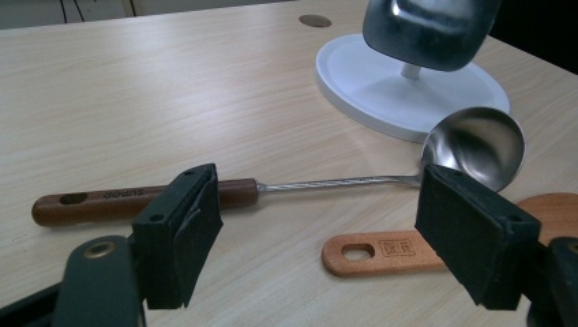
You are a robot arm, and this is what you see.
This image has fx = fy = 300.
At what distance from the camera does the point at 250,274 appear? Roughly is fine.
About 16 centimeters
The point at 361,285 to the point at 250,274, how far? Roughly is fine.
About 6 centimeters
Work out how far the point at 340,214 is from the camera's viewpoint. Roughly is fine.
About 20 centimeters
